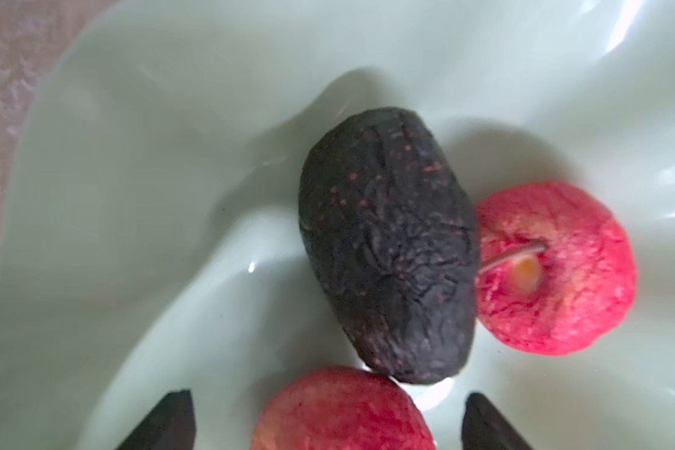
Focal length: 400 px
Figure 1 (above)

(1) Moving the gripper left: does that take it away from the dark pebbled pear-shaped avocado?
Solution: Yes
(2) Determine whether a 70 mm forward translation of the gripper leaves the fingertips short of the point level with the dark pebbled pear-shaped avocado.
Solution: No
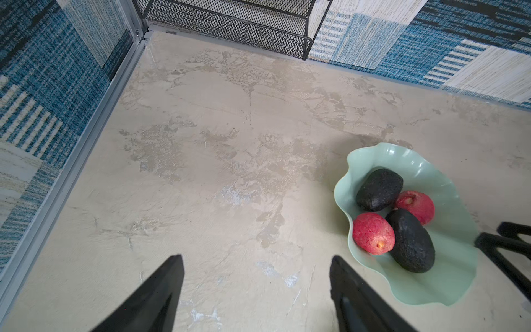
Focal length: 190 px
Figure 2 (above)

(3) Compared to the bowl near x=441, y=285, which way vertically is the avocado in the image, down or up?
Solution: up
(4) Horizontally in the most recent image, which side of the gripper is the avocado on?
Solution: right
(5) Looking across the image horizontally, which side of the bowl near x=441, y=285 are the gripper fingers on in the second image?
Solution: left
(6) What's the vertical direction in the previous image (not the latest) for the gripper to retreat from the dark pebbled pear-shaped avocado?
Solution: down
